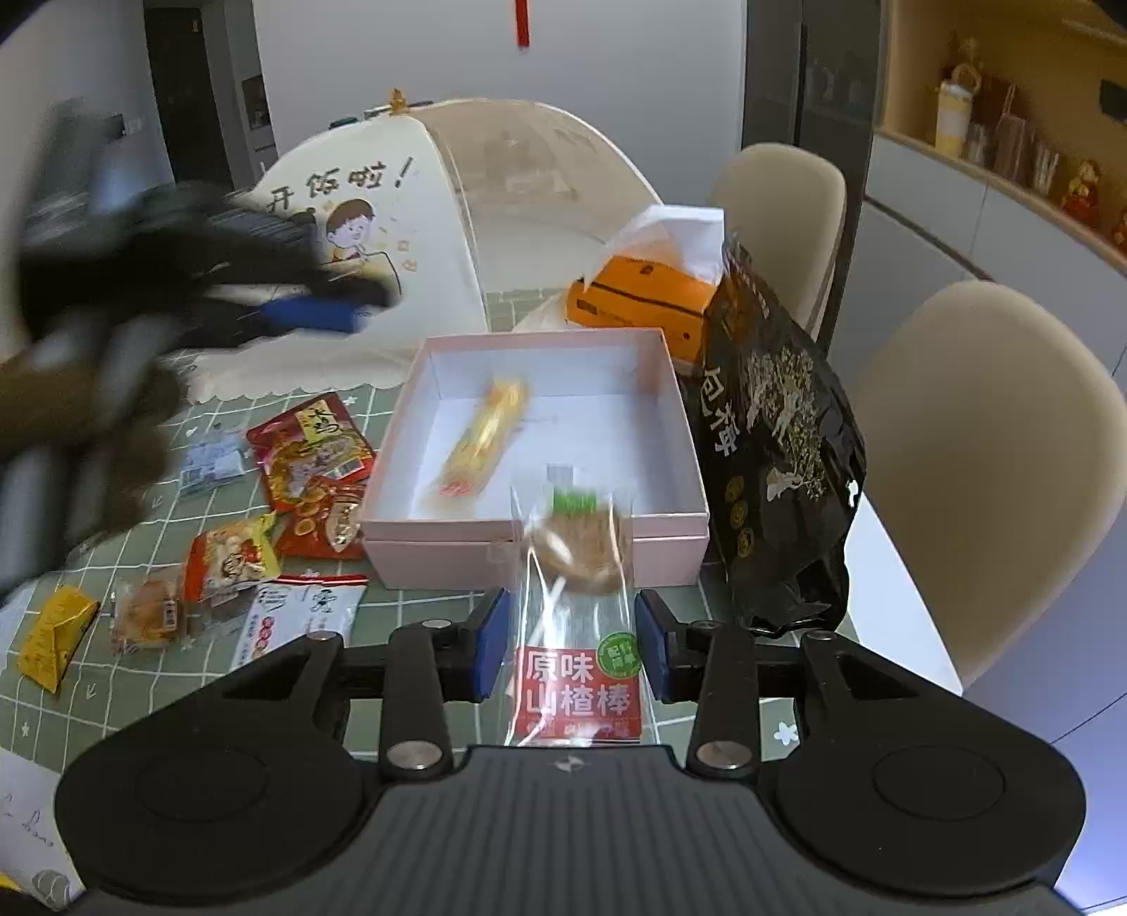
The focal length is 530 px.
A gripper closing on the yellow rice-cracker bar near [487, 434] needs an opening of about 0.04 m.
Of the black bag near [771, 451] and the yellow rice-cracker bar near [487, 434], the one in front from the camera's view is the black bag.
Out of the pink open box near [654, 523] and the cream food cover near [437, 211], the one further from the camera is the cream food cover.
Looking through the camera, the orange tissue box near [645, 302] is about 0.44 m away.
